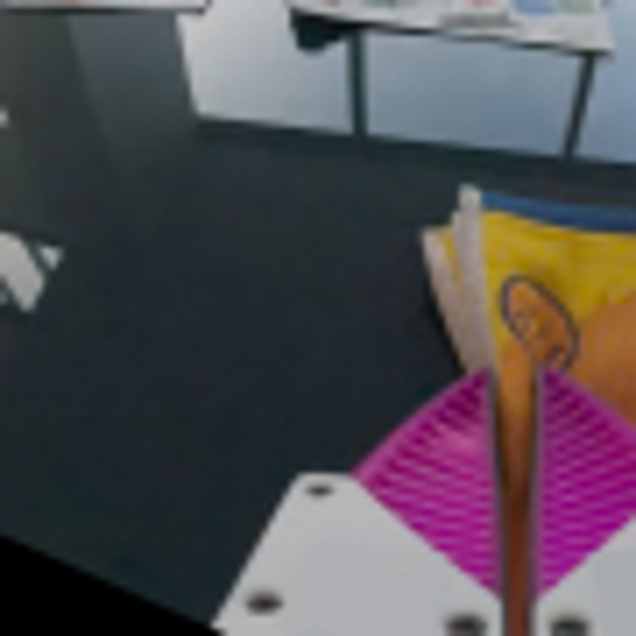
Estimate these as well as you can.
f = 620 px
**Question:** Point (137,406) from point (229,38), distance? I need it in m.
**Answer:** 0.244m

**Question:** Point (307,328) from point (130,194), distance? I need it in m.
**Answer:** 0.115m

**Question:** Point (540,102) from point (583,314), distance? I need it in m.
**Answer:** 0.151m

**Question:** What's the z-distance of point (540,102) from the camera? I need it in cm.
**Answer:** 29.6cm

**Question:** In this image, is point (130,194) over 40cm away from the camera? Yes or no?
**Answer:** no

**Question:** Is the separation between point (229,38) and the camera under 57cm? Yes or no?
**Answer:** yes

